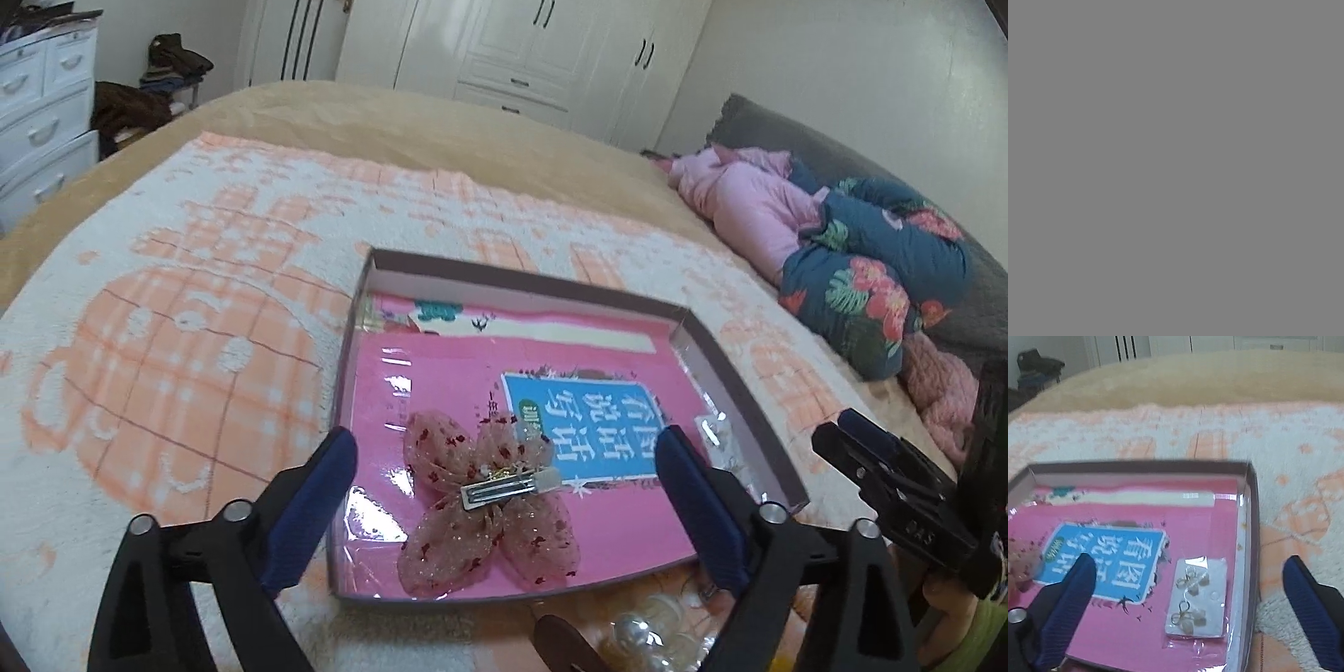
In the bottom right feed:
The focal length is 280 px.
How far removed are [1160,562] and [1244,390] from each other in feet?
1.85

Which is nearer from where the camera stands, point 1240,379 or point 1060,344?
point 1240,379

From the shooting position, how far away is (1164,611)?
0.20 m

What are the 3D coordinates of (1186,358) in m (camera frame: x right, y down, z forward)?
(0.043, -0.709, 1.234)

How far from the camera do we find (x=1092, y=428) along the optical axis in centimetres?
52.8

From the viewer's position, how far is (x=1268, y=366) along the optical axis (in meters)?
0.90

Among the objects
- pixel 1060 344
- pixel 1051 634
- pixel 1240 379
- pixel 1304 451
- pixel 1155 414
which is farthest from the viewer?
pixel 1060 344

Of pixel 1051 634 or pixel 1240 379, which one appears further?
pixel 1240 379

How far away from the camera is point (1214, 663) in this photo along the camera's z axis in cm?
15.9

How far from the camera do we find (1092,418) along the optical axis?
0.58 metres

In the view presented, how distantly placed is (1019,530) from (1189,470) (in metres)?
0.21

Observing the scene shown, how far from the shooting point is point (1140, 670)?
16.1 cm

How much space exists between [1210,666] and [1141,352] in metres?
3.27

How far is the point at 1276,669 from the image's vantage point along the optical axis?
5.73 inches

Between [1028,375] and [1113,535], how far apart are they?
2.31 metres

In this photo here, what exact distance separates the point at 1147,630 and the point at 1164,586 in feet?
0.13

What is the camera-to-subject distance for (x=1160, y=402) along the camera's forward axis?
61.9cm

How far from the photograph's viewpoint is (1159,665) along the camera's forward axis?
6.39 inches

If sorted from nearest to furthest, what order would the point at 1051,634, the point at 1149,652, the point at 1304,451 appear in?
the point at 1051,634 < the point at 1149,652 < the point at 1304,451

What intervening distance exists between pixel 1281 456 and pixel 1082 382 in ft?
3.27

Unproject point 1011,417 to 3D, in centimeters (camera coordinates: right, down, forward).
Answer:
(-56.5, -28.4, 80.2)

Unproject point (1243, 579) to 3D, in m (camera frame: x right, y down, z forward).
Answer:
(0.052, 0.060, 0.209)

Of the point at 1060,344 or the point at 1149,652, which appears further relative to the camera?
the point at 1060,344
